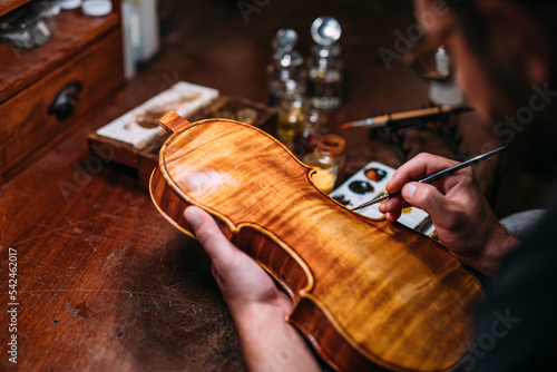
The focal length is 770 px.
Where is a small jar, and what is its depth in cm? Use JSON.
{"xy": [326, 162], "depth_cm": 76.9}
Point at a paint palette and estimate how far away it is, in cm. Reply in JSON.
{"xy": [372, 189], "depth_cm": 75.7}
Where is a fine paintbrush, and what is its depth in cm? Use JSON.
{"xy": [435, 176], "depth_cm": 66.4}
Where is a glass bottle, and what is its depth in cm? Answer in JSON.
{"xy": [325, 66], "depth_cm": 92.9}
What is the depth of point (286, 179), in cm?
65.8
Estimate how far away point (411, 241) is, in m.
0.642
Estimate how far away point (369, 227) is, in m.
0.642
